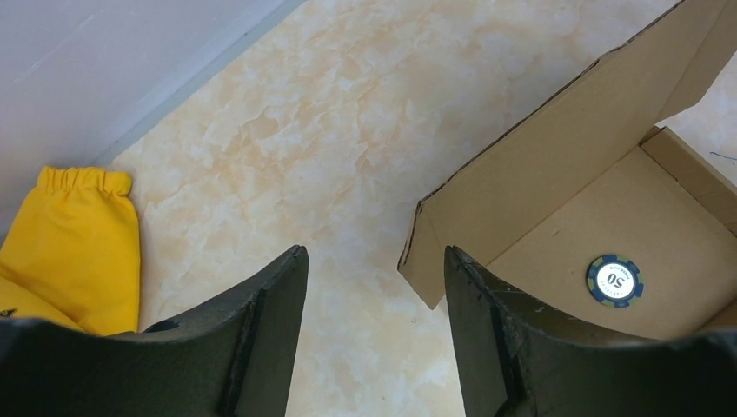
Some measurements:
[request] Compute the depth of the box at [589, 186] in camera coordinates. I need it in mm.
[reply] Depth: 304 millimetres.
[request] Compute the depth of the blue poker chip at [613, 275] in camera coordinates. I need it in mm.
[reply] Depth: 285 millimetres.
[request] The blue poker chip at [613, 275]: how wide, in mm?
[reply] It measures about 40 millimetres.
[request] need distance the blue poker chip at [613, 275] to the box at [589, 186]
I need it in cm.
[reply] Looks like 7.2 centimetres.
